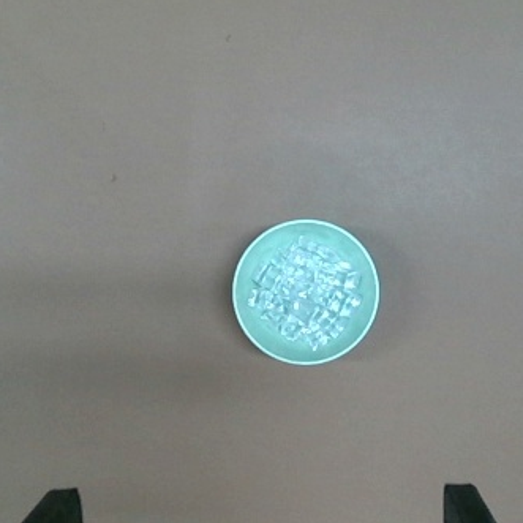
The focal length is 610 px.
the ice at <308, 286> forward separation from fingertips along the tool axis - 43.8 cm
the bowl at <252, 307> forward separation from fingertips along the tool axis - 43.0 cm
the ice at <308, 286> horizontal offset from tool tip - Right 2.0 cm
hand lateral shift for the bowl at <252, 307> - Left 3.5 cm
